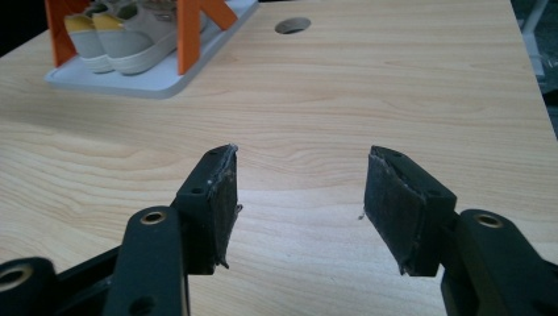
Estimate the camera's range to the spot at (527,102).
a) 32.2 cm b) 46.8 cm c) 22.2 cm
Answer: c
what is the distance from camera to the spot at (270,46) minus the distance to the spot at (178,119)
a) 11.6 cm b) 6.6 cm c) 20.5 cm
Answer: b
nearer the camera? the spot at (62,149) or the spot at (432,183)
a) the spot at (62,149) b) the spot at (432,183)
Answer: b
